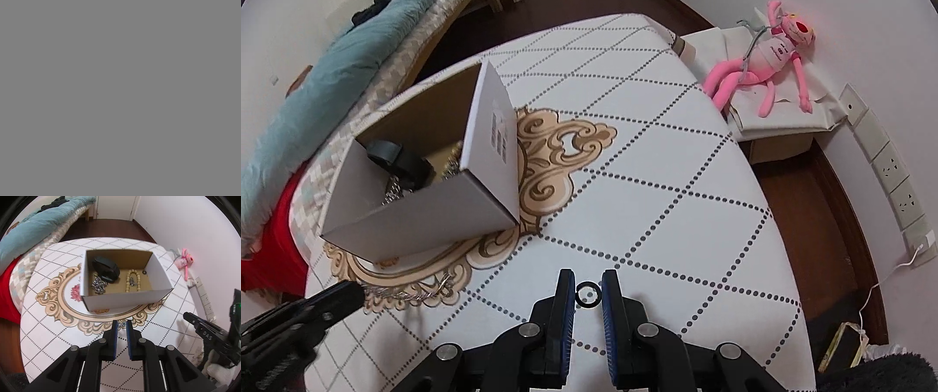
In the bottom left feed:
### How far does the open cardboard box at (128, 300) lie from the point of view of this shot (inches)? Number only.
6.9

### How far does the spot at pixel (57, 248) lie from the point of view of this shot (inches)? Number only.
10.4

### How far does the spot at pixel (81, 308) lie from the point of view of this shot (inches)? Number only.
7.5

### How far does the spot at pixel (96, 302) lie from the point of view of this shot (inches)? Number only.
6.2

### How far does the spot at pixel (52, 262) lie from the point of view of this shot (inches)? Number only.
9.1

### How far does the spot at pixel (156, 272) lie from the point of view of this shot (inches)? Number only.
8.8

